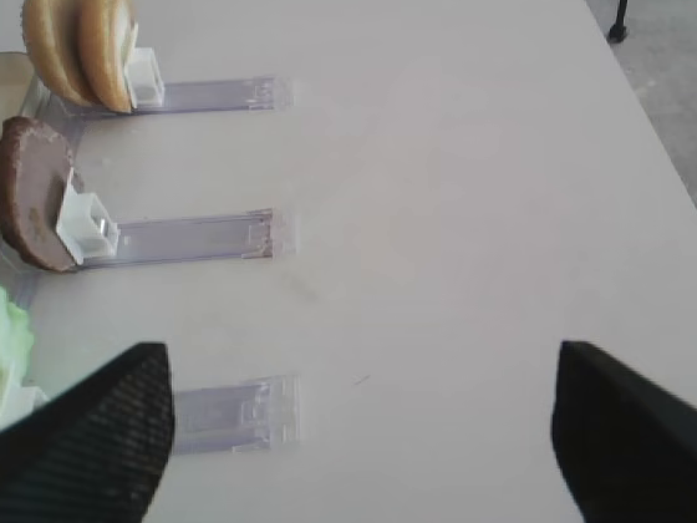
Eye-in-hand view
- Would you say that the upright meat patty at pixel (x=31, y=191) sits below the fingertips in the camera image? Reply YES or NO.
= NO
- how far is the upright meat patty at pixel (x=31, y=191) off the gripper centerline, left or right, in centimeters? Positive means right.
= -16.7
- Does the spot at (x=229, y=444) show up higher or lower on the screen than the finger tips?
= lower
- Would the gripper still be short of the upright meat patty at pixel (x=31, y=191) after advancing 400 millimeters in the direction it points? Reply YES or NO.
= NO
